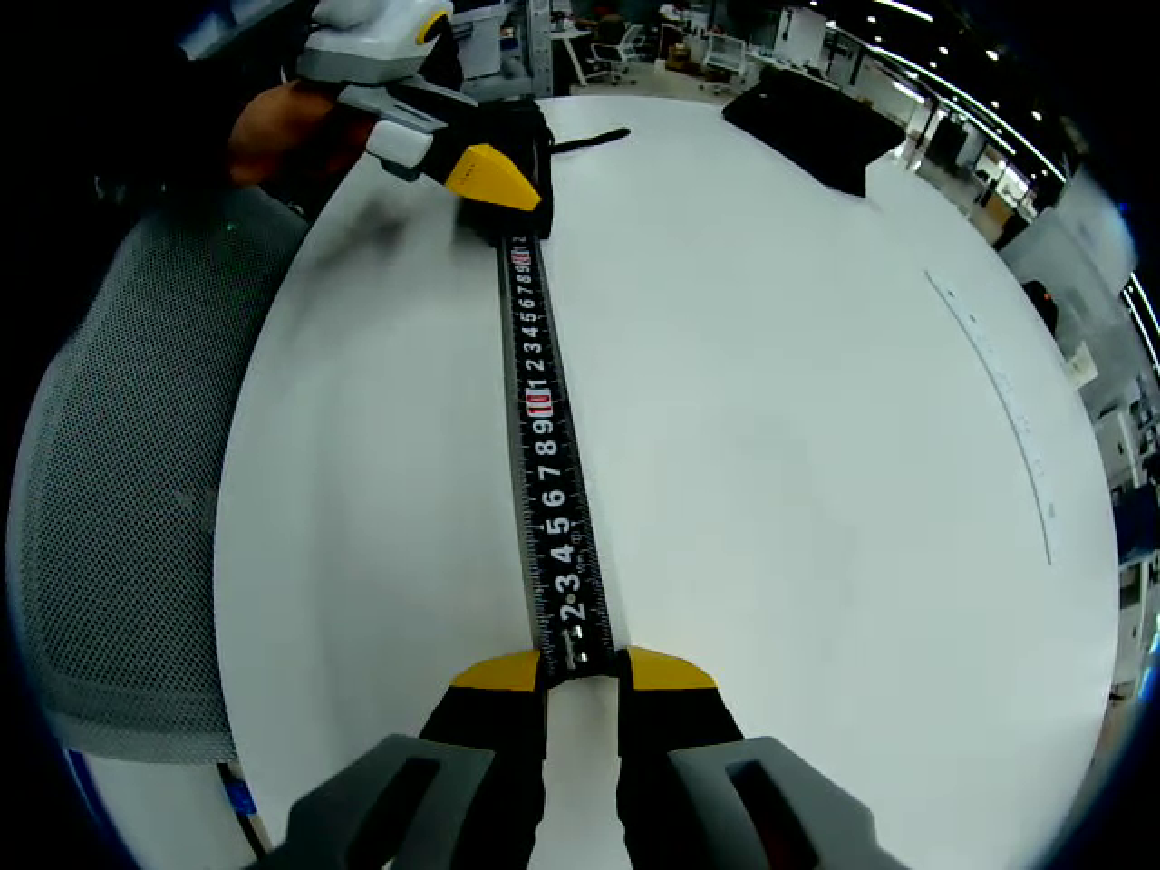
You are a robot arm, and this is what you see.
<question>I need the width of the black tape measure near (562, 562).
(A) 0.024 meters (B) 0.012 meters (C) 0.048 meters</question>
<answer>(A)</answer>
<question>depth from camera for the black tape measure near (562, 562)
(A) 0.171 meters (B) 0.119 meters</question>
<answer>(B)</answer>
